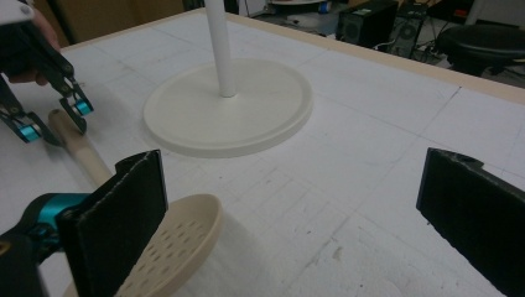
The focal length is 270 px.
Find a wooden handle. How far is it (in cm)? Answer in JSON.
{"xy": [77, 145], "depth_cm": 26.8}
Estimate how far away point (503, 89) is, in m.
0.333
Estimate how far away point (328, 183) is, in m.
0.234
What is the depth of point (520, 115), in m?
0.289
